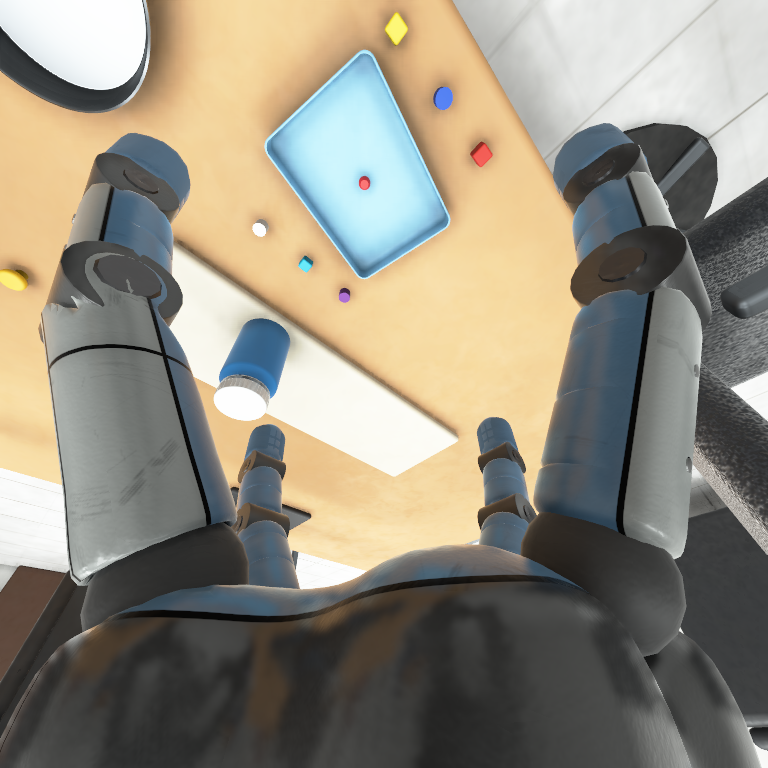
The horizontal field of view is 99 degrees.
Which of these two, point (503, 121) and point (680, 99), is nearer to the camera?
point (503, 121)

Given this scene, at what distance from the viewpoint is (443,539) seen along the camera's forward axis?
100.2 centimetres

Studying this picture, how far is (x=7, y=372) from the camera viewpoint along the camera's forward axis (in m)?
0.505

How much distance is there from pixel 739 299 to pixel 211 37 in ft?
2.427

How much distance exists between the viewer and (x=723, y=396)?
0.484 m

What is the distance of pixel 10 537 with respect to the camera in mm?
2633

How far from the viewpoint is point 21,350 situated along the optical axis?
0.477 meters

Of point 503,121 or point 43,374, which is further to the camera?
point 43,374

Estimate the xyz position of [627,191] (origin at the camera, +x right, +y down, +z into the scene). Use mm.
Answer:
(50, -39, 67)

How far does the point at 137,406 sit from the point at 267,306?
1.359 ft

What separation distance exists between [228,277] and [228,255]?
0.029m

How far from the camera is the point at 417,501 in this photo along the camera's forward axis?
0.830m

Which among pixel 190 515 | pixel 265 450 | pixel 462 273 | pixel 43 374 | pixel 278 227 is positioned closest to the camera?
pixel 190 515

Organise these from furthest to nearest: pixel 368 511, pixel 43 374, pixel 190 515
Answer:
pixel 368 511 → pixel 43 374 → pixel 190 515

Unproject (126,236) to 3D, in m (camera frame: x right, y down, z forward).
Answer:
(-0.049, -0.028, 0.063)

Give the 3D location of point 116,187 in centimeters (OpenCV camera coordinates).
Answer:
(-5.6, -4.1, 6.9)

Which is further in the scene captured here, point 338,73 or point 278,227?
point 278,227

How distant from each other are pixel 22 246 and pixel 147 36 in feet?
0.950

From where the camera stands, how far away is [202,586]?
0.136 ft

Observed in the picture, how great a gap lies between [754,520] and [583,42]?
1091 mm

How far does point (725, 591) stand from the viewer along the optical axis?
76.35 inches

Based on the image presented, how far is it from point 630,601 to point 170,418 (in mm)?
64

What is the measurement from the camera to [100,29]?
0.859 ft
